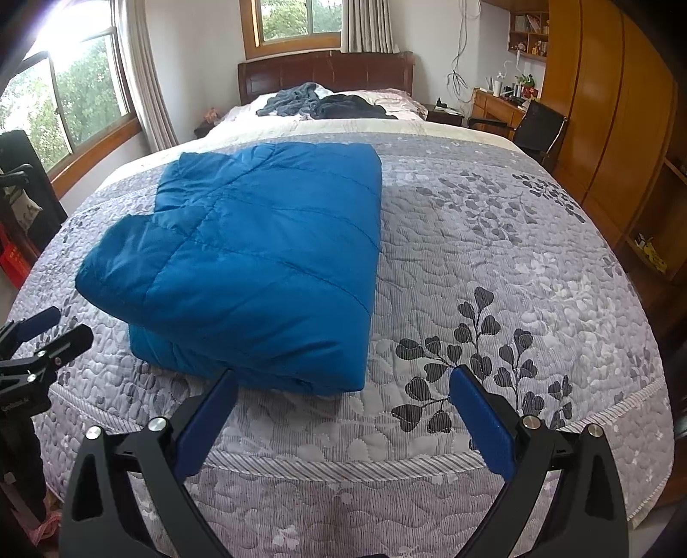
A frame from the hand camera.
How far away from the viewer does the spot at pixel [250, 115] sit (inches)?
71.8 in
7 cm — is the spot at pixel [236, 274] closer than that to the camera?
no
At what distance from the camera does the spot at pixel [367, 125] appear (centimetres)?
60.1 cm
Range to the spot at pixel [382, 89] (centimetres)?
202.3 cm
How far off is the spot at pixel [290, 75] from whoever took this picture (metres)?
1.934 m
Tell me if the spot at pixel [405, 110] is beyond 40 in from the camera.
yes
